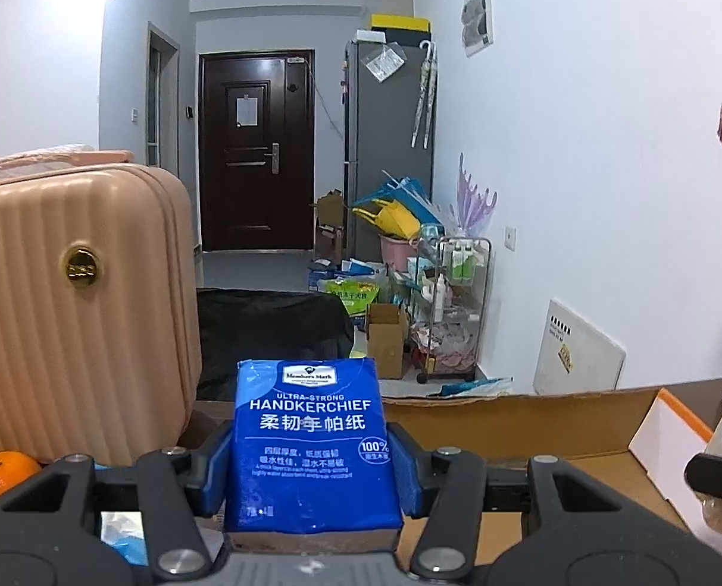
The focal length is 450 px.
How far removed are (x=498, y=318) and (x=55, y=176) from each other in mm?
1804

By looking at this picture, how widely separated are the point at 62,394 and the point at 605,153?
1.307 meters

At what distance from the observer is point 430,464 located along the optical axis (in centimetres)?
10.5

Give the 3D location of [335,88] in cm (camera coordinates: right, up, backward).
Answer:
(-21.8, 208.7, -420.9)

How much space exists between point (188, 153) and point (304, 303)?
3568 millimetres

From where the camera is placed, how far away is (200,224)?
4.490m

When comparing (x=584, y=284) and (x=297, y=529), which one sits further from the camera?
(x=584, y=284)

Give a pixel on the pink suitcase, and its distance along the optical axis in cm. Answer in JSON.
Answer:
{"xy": [30, 312], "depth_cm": 23.8}

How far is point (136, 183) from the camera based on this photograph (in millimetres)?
254

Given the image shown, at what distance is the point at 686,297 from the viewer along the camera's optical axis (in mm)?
790

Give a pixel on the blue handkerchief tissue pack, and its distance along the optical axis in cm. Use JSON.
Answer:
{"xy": [310, 443], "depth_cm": 12.8}

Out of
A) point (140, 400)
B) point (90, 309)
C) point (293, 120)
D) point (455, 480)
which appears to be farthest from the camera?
point (293, 120)

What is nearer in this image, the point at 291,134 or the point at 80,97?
the point at 80,97

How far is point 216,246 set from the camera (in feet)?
15.053

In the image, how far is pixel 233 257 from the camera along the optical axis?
443.0 centimetres

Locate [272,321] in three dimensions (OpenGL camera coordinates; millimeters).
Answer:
(-218, -71, -1089)

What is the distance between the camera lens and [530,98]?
4.863 ft

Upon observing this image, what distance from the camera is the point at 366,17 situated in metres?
3.341

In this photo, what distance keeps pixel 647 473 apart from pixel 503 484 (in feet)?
1.148
